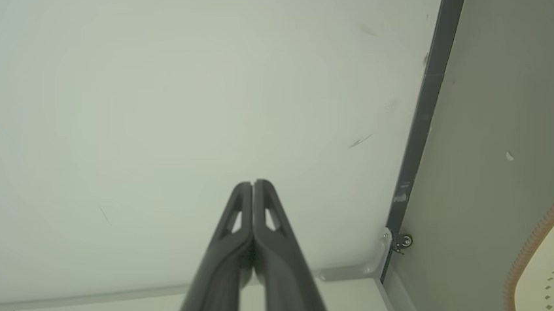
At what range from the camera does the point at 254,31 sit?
62.9cm

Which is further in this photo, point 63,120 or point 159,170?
point 159,170

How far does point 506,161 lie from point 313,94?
373 millimetres

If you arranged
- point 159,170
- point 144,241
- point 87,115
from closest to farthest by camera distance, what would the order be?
point 87,115, point 159,170, point 144,241

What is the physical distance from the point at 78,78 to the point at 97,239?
0.462 metres

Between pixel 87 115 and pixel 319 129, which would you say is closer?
pixel 87 115

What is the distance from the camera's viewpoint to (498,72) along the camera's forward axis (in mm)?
614

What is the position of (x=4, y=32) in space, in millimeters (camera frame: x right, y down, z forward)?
(-487, -224, 529)

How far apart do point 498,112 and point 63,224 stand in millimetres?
1008

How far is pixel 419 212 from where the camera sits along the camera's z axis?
0.899 meters

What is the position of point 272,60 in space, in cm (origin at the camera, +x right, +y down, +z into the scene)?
(-1.0, -19.1, 66.8)

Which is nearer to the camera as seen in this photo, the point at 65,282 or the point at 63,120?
the point at 63,120

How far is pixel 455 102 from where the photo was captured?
2.384 ft

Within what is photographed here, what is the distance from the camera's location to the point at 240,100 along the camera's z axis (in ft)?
2.299

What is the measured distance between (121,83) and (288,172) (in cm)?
43.9

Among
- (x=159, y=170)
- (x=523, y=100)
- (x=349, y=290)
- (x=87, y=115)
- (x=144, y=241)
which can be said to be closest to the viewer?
(x=523, y=100)

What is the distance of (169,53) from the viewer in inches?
24.30

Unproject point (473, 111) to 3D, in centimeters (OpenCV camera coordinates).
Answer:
(38.1, -8.5, 67.8)

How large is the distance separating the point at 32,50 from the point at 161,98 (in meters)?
0.250

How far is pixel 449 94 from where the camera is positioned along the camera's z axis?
741 mm

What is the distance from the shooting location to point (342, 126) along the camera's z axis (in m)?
0.785

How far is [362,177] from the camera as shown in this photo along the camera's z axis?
0.884 metres

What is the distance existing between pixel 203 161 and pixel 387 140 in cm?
45.2
